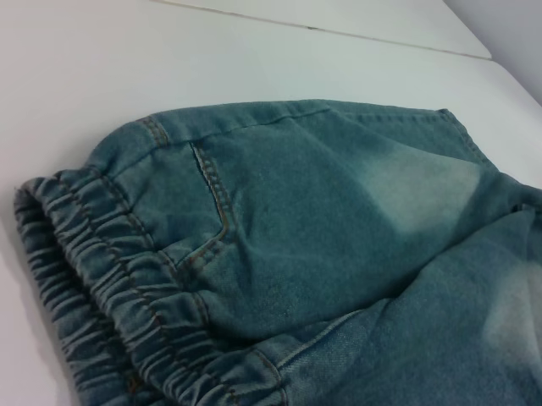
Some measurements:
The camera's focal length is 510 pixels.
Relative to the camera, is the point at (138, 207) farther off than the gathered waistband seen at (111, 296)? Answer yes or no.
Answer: yes
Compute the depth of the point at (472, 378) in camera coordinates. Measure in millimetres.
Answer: about 322 millimetres
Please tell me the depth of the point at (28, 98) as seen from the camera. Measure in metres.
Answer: about 0.296 metres
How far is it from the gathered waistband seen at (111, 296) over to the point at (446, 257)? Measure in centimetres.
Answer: about 23.8 centimetres
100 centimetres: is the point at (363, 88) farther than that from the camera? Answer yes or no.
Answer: no
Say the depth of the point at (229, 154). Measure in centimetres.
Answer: about 34.7 centimetres
